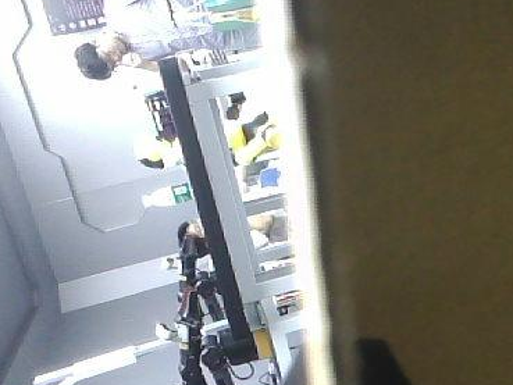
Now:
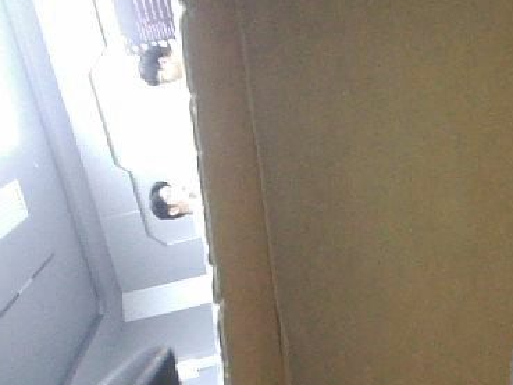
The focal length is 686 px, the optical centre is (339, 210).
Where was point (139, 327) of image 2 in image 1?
[79, 317]
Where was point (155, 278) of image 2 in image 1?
[92, 267]
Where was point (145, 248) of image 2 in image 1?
[81, 236]
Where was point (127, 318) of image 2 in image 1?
[64, 309]
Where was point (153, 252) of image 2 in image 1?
[90, 240]
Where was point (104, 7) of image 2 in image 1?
out of view
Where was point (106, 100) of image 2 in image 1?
[33, 82]
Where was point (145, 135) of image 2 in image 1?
[76, 118]
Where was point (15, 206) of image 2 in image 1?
out of view
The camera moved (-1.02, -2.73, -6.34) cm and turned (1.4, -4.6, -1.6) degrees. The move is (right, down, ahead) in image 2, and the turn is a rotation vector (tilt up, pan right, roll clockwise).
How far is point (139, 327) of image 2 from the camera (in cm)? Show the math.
Same point in image 1: (79, 317)
Lens distortion: small
Without the rotation = (79, 317) rotated by (-1.4, 4.6, 1.6) degrees = (136, 325)
Shift in x = 136 - 139 = -3 px, too small to triangulate
Depth by eye: about 582.8 cm
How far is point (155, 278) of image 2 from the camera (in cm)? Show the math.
Same point in image 1: (92, 267)
Lens distortion: small
Without the rotation = (92, 267) rotated by (-1.4, 4.6, 1.6) degrees = (150, 276)
Shift in x = 150 - 155 = -5 px, too small to triangulate
Depth by eye: about 603.1 cm
